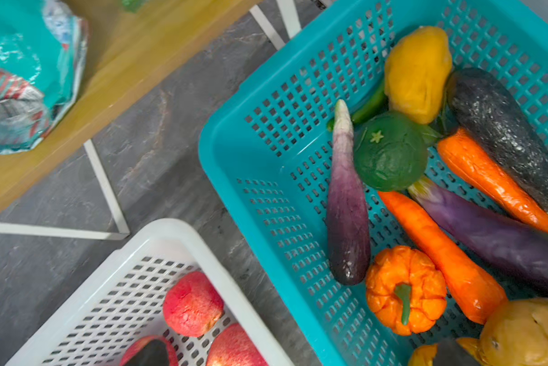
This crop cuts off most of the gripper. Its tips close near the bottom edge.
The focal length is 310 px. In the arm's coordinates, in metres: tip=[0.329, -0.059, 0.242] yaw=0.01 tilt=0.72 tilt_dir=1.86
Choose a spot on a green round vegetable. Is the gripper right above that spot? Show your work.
Green round vegetable: pixel (391, 155)
Spot straight below the gripper: (348, 288)
Offset right in the image ≈ 0.044 m
Offset up in the image ≈ 0.105 m
Image right, in the arm's axes = (cos(yaw), sin(yaw)) = (cos(0.01), sin(0.01)) = (1.000, 0.010)
Image up, in the arm's axes = (-sin(yaw), cos(yaw)) = (-0.010, 1.000)
Move = offset right × image right + offset up × image up = 0.044 × (1.000, 0.010) + 0.105 × (-0.010, 1.000) = (0.043, 0.105) m
Target = tip + move = (0.329, -0.059) + (0.043, 0.105) = (0.372, 0.046) m
Length of the move = √(0.043² + 0.105²) = 0.113 m
Lined up (within 0.02 m)? 0.113 ≥ 0.02, so no
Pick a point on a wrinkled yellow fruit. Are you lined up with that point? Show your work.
Wrinkled yellow fruit: pixel (418, 65)
Spot straight below the gripper: (348, 288)
Offset right in the image ≈ 0.072 m
Offset up in the image ≈ 0.179 m
Image right, in the arm's axes = (cos(yaw), sin(yaw)) = (cos(0.01), sin(0.01)) = (1.000, 0.010)
Image up, in the arm's axes = (-sin(yaw), cos(yaw)) = (-0.010, 1.000)
Move = offset right × image right + offset up × image up = 0.072 × (1.000, 0.010) + 0.179 × (-0.010, 1.000) = (0.070, 0.180) m
Target = tip + move = (0.329, -0.059) + (0.070, 0.180) = (0.399, 0.121) m
Length of the move = √(0.070² + 0.180²) = 0.193 m
Lined up (within 0.02 m)? 0.193 ≥ 0.02, so no
